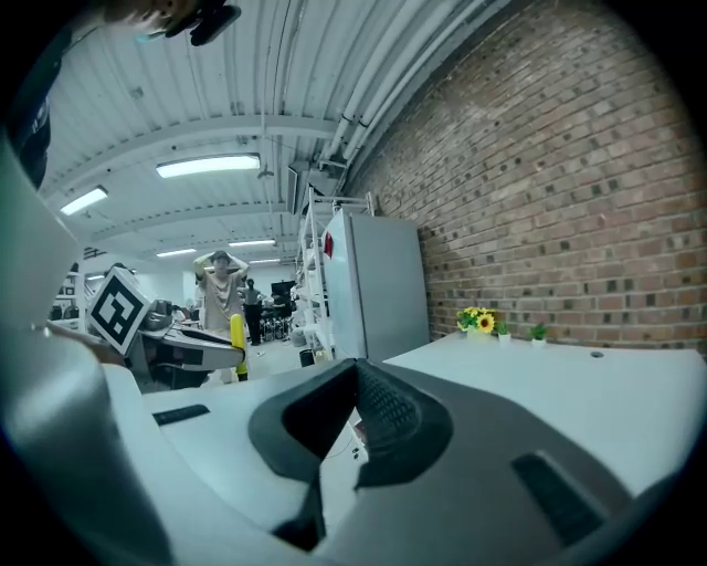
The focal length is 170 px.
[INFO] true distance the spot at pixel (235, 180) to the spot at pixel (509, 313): 11.0 ft.
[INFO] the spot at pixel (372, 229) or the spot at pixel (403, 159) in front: The spot at pixel (372, 229).
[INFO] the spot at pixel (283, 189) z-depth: 8.1 ft.
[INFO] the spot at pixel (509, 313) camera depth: 2.0 ft.
